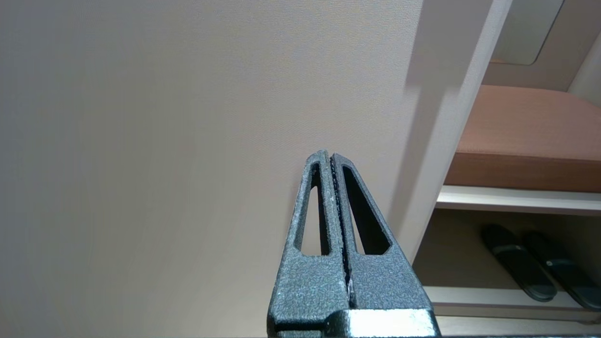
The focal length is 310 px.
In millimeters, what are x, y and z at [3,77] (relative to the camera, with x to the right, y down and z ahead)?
(-364, -112, 383)

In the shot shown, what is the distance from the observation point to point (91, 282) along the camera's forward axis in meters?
0.58

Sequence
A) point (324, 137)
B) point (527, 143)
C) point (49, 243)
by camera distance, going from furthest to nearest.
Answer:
point (527, 143) > point (49, 243) > point (324, 137)

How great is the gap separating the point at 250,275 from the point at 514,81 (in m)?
0.97

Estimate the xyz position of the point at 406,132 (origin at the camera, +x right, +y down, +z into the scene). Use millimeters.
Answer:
(150, -51, 441)

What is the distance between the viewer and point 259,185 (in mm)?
479

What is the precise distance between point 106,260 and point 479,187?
73.8 centimetres

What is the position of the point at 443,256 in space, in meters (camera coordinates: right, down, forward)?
(0.429, 0.263, 0.923)

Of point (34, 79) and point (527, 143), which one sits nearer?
point (34, 79)

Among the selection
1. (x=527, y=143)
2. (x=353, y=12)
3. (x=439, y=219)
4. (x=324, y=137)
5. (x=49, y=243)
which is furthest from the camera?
(x=439, y=219)

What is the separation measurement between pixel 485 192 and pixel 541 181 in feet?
0.42

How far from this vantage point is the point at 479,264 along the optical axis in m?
0.92

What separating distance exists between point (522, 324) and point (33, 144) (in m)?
1.15

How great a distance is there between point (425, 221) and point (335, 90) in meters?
0.28

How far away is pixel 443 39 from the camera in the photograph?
0.38 m

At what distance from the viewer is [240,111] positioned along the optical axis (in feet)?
1.37

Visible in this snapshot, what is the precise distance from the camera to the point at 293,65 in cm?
38.8

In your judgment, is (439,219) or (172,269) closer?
(172,269)

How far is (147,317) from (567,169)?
918 millimetres

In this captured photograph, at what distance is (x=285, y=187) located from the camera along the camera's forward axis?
48.2cm

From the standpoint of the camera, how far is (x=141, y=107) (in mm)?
409

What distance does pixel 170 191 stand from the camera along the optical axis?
0.48 m
